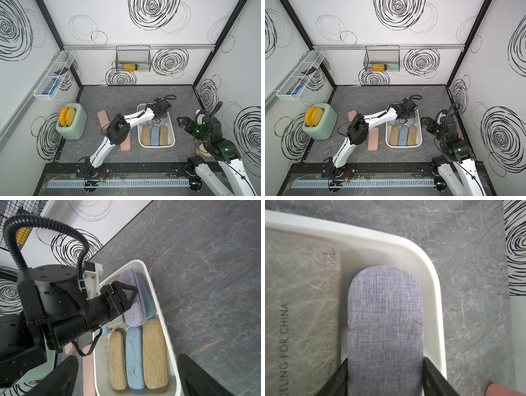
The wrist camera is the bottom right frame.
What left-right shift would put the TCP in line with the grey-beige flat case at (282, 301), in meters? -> 0.068 left
